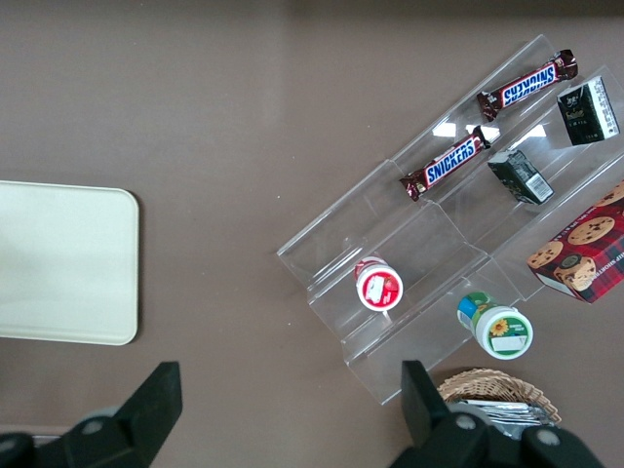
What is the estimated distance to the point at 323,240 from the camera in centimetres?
60.0

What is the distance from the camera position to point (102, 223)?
1.989 feet

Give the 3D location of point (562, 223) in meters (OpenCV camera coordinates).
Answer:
(0.345, -0.010, 0.550)

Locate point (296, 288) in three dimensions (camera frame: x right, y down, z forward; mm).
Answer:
(-33, 90, 611)

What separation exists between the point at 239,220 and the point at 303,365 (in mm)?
254

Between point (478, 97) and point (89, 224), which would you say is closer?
point (478, 97)

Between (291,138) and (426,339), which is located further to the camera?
(291,138)

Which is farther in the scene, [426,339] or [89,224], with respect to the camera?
[89,224]

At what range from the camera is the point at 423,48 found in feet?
1.851

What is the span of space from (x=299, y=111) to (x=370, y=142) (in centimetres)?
11.6

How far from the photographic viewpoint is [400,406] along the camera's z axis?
66.5cm

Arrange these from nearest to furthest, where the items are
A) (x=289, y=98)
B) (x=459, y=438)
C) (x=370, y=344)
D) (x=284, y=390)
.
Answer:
(x=459, y=438)
(x=370, y=344)
(x=289, y=98)
(x=284, y=390)

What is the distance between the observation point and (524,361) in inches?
23.90

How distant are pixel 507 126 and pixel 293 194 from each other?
0.328 metres

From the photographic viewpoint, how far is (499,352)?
379 millimetres

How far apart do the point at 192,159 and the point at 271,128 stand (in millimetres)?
130

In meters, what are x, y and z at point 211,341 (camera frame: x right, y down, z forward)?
(-0.173, 0.179, 0.626)

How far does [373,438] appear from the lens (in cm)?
63.8

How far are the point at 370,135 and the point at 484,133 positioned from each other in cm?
16.2

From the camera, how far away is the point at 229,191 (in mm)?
596

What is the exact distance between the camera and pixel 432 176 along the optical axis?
1.686 feet

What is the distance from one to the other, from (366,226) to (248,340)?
0.263 m

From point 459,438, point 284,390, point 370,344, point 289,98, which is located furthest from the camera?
point 284,390
